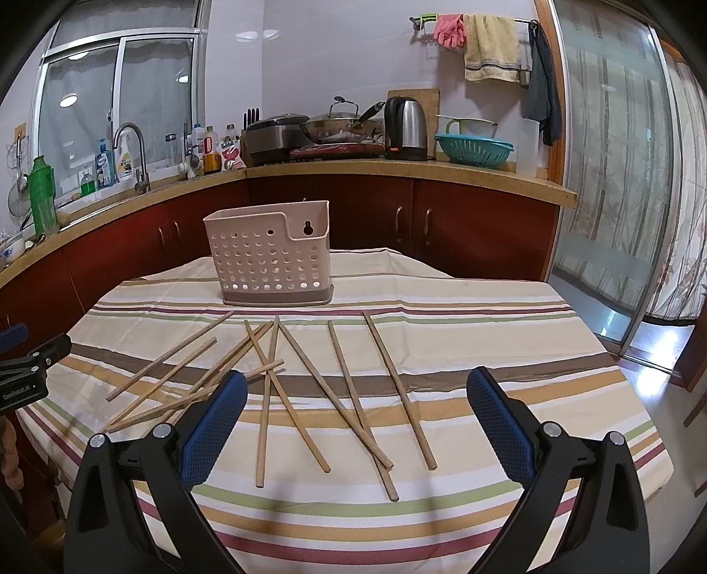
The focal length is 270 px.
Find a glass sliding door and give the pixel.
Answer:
(619,177)

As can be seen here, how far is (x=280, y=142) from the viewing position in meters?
1.021

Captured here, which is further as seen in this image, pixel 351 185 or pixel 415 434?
pixel 351 185

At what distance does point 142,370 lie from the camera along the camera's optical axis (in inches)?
10.62

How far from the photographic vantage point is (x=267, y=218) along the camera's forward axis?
0.337 m

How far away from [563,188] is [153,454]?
82.2 centimetres

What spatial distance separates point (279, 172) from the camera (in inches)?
34.43

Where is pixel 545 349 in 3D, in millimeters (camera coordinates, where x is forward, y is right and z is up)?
(299, 260, -71)

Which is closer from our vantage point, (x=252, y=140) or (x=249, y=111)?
(x=252, y=140)

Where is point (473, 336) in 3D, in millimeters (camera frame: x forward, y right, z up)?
(332, 157, -51)

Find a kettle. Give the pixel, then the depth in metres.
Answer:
(404, 128), 0.729 metres

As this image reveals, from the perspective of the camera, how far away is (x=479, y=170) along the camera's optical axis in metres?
0.592

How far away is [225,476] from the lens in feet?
0.578

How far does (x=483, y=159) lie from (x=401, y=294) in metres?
0.687

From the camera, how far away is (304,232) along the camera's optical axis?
415mm

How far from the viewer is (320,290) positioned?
400 mm

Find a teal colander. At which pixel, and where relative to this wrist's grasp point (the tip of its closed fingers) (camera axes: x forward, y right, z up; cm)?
[473, 150], offset (62.7, 40.0, 53.5)

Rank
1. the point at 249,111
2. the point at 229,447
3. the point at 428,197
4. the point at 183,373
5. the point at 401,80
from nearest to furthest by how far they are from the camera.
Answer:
the point at 229,447 → the point at 183,373 → the point at 428,197 → the point at 401,80 → the point at 249,111

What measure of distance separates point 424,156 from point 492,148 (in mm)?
238

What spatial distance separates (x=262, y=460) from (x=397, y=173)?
0.682m
